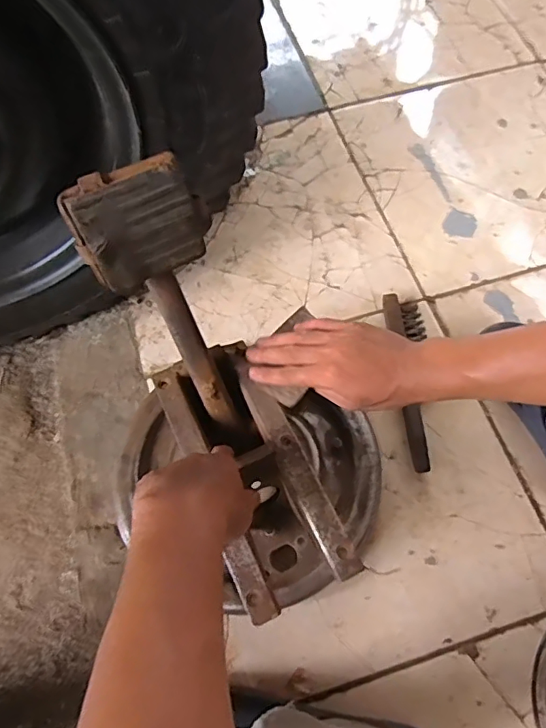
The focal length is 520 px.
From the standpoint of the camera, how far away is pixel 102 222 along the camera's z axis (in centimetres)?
36.8

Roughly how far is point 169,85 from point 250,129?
0.124 metres

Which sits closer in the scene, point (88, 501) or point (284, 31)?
point (88, 501)

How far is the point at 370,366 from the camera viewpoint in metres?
0.454

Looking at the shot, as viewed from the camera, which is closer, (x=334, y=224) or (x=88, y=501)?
(x=88, y=501)

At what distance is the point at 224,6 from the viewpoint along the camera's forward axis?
39.9cm

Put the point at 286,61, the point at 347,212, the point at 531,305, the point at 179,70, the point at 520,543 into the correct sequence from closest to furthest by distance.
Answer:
the point at 179,70 → the point at 520,543 → the point at 531,305 → the point at 347,212 → the point at 286,61

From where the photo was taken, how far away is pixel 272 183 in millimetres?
851

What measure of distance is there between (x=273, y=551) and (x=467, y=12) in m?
1.065

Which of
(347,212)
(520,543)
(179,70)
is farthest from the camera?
(347,212)

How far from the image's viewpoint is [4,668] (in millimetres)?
552

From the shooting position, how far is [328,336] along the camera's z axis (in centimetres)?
48.4

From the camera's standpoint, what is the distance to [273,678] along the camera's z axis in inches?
21.36

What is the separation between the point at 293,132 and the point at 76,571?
0.745 m

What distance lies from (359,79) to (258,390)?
0.717 metres

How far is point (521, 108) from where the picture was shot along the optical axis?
0.907 meters

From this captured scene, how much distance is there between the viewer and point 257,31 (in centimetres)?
45.7

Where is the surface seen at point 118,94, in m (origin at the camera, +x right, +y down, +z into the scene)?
(-0.129, -0.225, 0.439)

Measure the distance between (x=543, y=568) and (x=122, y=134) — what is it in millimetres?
626

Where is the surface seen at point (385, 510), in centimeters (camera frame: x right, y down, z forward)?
(13.1, 17.2, 61.4)

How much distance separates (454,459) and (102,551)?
43.0 centimetres

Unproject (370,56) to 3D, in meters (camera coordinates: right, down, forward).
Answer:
(0.181, -0.571, 0.974)

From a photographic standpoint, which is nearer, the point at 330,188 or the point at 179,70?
the point at 179,70
